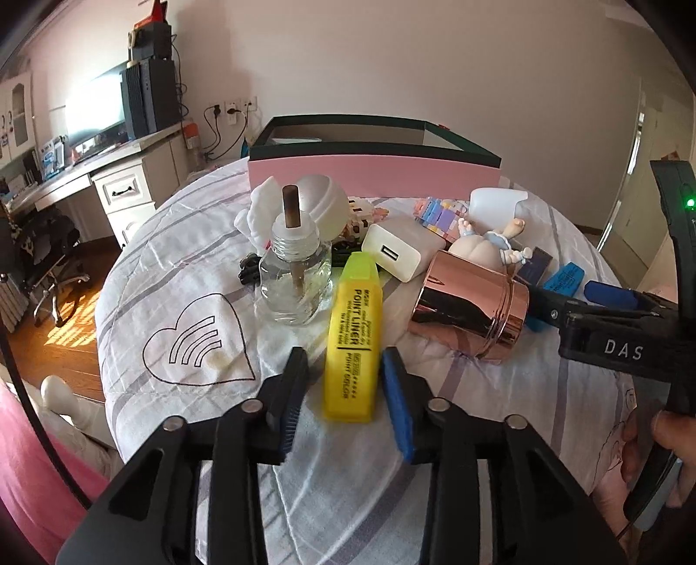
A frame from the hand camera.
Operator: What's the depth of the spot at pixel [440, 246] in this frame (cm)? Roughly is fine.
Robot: Roughly 17 cm.
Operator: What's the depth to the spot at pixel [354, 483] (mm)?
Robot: Maybe 82 mm.
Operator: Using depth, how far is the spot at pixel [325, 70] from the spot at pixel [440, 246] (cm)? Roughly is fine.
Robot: My estimate is 137 cm.
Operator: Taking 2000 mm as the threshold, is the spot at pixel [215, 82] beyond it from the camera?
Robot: No.
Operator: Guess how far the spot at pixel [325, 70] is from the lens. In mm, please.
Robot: That's 1026 mm.
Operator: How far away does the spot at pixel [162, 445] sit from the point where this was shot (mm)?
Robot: The depth is 52 mm.
